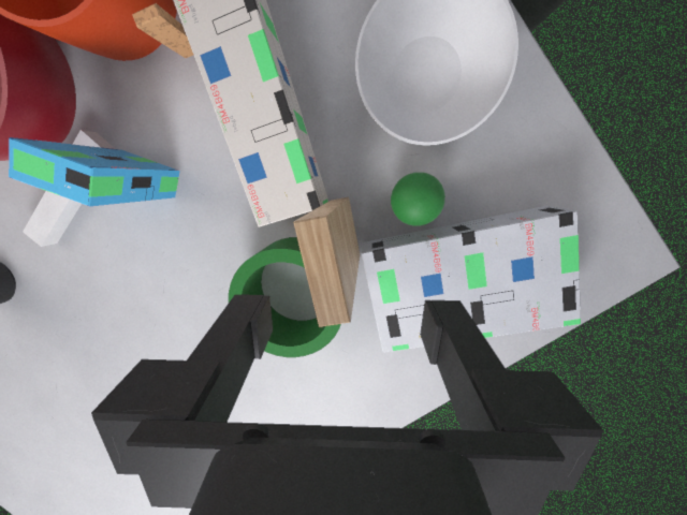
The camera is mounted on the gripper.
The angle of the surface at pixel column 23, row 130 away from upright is 4 degrees.
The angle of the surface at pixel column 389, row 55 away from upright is 60 degrees.
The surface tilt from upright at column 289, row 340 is 1 degree.
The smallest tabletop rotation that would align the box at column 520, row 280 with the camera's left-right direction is 13 degrees.
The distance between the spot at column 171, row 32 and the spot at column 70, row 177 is 0.123m.
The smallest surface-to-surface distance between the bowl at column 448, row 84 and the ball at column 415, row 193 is 0.020m.
